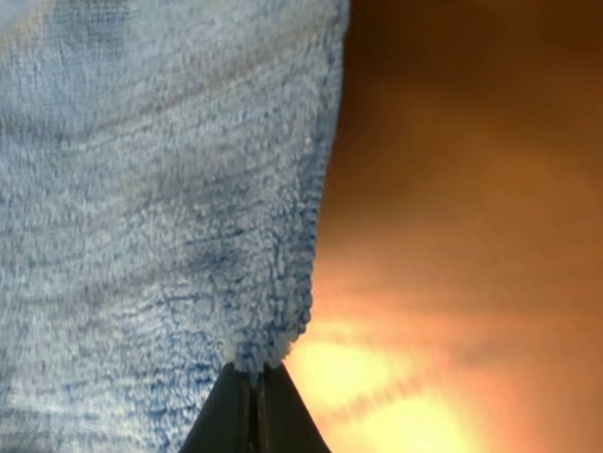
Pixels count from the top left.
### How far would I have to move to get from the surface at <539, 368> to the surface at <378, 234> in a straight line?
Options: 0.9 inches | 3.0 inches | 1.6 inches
3.0 inches

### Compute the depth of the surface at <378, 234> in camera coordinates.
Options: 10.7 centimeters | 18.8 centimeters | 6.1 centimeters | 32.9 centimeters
18.8 centimeters

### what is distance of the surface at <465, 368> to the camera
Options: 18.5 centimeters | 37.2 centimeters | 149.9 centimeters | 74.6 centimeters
18.5 centimeters

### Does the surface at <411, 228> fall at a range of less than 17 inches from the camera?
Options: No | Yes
Yes

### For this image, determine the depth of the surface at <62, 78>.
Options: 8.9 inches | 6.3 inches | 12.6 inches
8.9 inches

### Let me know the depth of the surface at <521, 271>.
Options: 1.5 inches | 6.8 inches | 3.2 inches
6.8 inches

